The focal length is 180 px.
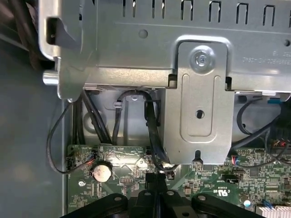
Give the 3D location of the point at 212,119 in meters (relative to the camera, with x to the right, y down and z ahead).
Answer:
(0.047, 0.006, 0.124)

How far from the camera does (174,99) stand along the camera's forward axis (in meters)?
0.122

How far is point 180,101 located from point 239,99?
0.140m

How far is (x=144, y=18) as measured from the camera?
116 millimetres

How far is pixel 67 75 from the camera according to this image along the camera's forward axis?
0.066 metres

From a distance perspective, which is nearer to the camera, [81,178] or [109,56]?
[109,56]

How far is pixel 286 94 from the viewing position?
140mm

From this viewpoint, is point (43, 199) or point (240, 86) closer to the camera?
point (240, 86)

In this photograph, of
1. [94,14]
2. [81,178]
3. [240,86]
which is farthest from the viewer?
[81,178]

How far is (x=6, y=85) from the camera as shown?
10.8cm

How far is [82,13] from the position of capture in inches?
3.27

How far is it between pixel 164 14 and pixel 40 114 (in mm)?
122

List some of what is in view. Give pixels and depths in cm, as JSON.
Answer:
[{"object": "coin battery", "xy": [101, 171], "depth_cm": 20.0}, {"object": "metal drive cage", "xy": [200, 90], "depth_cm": 12.2}]

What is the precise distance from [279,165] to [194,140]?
0.166m

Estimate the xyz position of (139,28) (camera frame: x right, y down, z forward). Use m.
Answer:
(-0.003, -0.054, 0.117)

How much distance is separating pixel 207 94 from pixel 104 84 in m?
0.070

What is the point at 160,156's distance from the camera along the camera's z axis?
5.24 inches

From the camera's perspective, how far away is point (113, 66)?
11.8 centimetres
